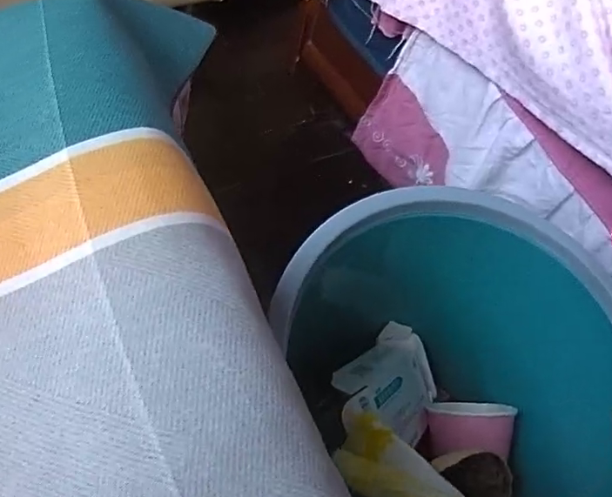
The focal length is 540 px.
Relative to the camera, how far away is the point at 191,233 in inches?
7.75

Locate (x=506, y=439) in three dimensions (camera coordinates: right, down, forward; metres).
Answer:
(0.149, 0.137, 0.358)

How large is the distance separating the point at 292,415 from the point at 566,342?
0.24 m

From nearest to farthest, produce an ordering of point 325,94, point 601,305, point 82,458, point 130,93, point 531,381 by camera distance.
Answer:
1. point 82,458
2. point 130,93
3. point 601,305
4. point 531,381
5. point 325,94

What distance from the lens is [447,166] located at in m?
0.50

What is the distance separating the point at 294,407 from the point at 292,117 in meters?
0.89

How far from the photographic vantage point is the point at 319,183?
90.3 centimetres

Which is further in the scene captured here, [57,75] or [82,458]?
[57,75]

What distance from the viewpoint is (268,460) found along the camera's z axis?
0.497 feet

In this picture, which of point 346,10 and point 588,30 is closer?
point 588,30

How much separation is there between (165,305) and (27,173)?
0.09 m

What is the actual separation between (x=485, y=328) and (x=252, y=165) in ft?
2.09

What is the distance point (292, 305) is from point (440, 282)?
15.0cm

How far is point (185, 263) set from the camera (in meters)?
0.19

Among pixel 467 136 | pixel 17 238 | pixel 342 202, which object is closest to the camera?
pixel 17 238

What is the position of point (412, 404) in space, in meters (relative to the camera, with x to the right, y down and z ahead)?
(0.077, 0.112, 0.370)

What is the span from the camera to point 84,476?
140mm

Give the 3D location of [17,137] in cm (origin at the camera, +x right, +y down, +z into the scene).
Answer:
(-12.7, -5.6, 21.3)

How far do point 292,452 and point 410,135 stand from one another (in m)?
0.47

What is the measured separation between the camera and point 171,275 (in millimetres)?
183

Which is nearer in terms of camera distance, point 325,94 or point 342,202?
point 325,94

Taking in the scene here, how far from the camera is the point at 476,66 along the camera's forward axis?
426 millimetres

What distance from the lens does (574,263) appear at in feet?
1.00
